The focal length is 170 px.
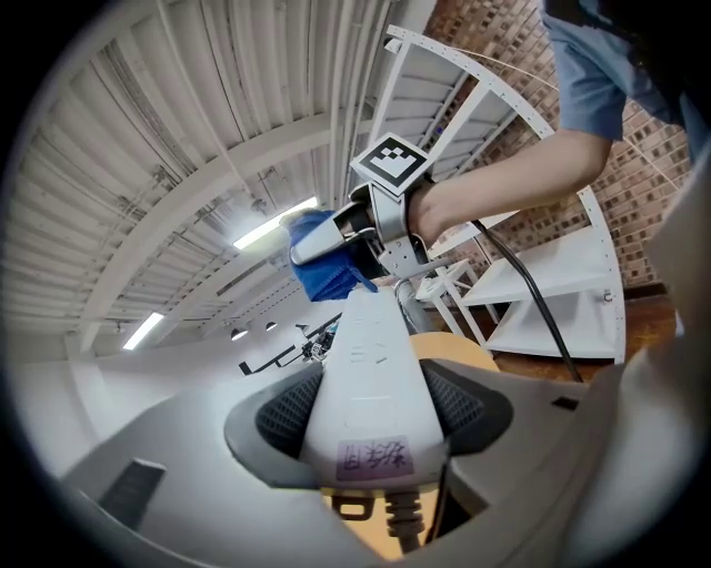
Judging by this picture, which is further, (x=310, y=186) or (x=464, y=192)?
(x=310, y=186)

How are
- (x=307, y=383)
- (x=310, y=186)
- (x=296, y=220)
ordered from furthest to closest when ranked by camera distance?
(x=310, y=186) > (x=296, y=220) > (x=307, y=383)

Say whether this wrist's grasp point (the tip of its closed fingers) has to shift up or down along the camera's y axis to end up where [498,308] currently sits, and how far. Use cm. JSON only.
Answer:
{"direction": "down", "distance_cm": 22.5}

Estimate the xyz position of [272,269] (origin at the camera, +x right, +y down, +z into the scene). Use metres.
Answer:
(-1.946, -0.250, 3.339)

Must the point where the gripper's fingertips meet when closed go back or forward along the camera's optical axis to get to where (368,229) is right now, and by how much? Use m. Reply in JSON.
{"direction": "forward", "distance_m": 0.056}

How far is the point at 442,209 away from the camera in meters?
0.147

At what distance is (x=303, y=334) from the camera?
2083 millimetres

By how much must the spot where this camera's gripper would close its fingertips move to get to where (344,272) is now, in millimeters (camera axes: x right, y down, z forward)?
(-29, -63, 78)

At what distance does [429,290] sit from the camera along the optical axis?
1.341 meters

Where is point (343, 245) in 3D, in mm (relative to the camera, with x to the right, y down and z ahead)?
(-21, -38, 181)

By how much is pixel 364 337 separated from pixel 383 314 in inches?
1.12

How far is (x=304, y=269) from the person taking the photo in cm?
19.2

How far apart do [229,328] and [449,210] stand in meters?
5.706

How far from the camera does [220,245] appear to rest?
2.077 m

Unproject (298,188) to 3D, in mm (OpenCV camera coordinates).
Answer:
(-950, -1356, 2177)

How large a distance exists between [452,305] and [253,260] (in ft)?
10.570

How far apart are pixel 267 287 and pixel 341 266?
4252mm

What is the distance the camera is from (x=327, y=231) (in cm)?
16.7

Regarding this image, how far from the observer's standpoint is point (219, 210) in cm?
159.9

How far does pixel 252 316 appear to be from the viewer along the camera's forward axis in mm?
4132

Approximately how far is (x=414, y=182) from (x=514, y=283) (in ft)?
3.371

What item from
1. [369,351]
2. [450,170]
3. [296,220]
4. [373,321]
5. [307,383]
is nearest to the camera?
[307,383]

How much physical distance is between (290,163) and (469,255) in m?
2.316

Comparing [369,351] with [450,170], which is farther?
[450,170]

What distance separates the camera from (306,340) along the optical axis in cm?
206.4

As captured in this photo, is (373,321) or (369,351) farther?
(373,321)

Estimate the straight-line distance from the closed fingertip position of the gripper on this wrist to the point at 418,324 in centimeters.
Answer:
141.6
